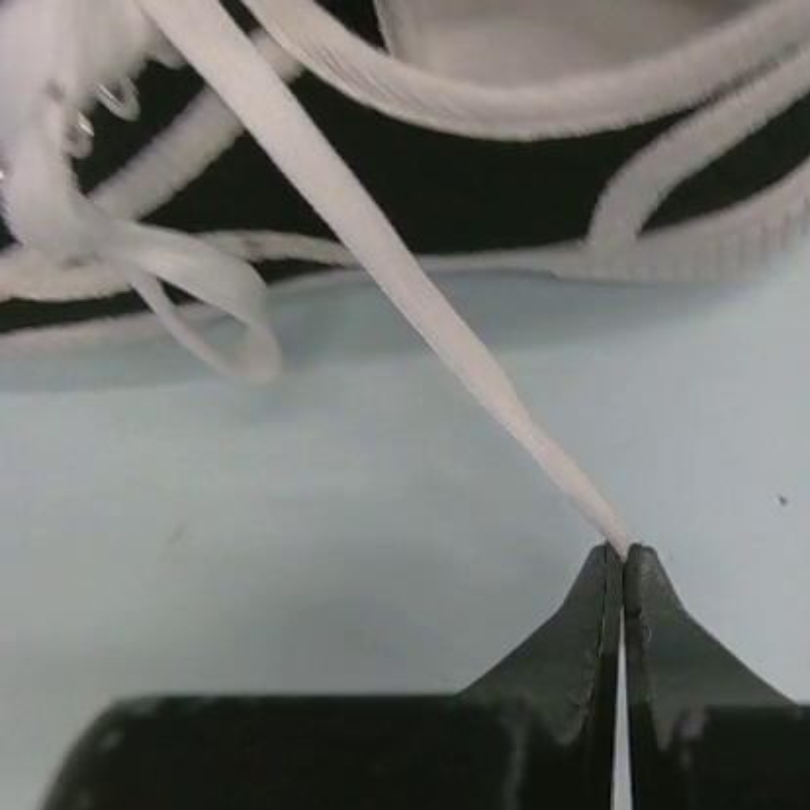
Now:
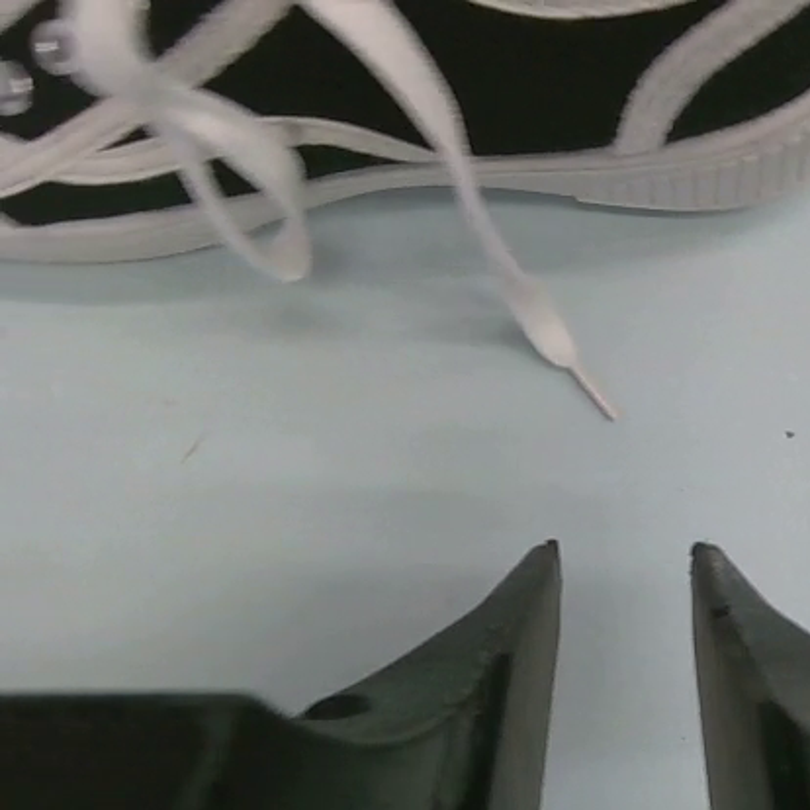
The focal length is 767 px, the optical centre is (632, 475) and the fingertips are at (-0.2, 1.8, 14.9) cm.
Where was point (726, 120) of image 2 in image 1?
[701, 212]
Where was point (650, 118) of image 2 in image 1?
[620, 219]
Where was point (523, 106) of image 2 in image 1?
[491, 213]
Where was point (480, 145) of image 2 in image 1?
[449, 247]
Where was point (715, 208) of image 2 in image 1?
[697, 282]
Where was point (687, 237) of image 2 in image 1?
[669, 303]
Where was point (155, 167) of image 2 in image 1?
[113, 284]
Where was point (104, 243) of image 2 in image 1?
[76, 340]
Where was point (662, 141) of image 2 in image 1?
[634, 238]
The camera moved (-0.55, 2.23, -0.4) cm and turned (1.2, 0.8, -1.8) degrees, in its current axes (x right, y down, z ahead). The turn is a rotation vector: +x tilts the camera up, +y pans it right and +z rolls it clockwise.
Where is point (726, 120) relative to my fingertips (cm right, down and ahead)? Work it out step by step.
In image 1: (701, 212)
Lens distortion: small
Without the rotation = (701, 212) rotated by (-1.2, -0.8, 1.8) degrees = (698, 232)
Shift in y = 232 − 120 = 112 px
Pixels from centre = 232 − 475 = -243 px
Depth = (focal length × move down − pixels from centre × move ahead) / shift = (767 × 2.23 − (-243) × (-0.4)) / 112 = (1710.41 − 97.2) / 112 = 1613.21 / 112 = 14.4 cm
Right of the camera = (x − centre x) × depth / focal length = (726 − 632) × 14.4 / 767 = 1.8 cm
Down from the camera = (y − centre y) × depth / focal length = (120 − 475) × 14.4 / 767 = -6.7 cm
From the fingertips = (right, down, depth) − fingertips = (1.8, -6.7, 14.4) − (-0.2, 1.8, 14.9) = (2.0, -8.5, -0.5) cm
Between the fingers? no
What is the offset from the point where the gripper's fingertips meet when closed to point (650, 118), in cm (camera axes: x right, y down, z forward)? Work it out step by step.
In image 1: (620, 219)
Lens distortion: small
Without the rotation = (620, 219) rotated by (-1.2, -0.8, 1.8) degrees = (617, 236)
Shift in y = 236 − 118 = 118 px
Pixels from centre = 236 − 475 = -239 px
Depth = (focal length × move down − pixels from centre × move ahead) / shift = (767 × 2.23 − (-239) × (-0.4)) / 118 = (1710.41 − 95.6) / 118 = 1614.81 / 118 = 13.7 cm
Right of the camera = (x − centre x) × depth / focal length = (650 − 632) × 13.7 / 767 = 0.3 cm
Down from the camera = (y − centre y) × depth / focal length = (118 − 475) × 13.7 / 767 = -6.4 cm
From the fingertips = (right, down, depth) − fingertips = (0.3, -6.4, 13.7) − (-0.2, 1.8, 14.9) = (0.5, -8.2, -1.2) cm
Between the fingers? no
